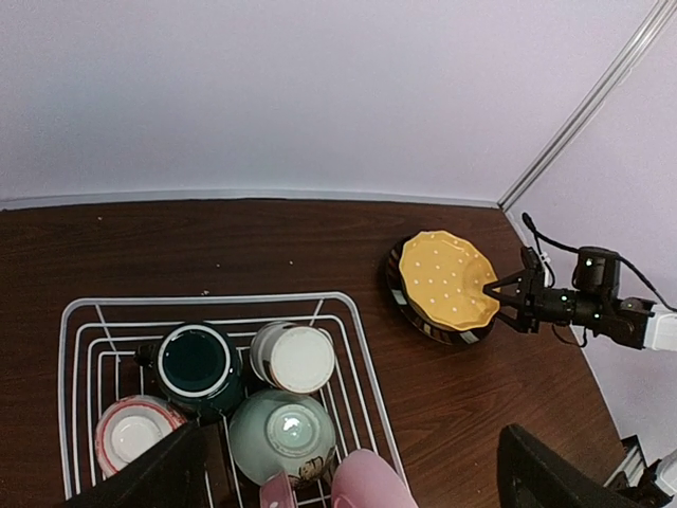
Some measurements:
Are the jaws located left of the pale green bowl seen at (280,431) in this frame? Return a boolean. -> False
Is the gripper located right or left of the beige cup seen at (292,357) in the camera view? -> right
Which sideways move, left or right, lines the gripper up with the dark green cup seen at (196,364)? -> left
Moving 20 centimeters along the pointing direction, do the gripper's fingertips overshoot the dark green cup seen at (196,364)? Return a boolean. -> True
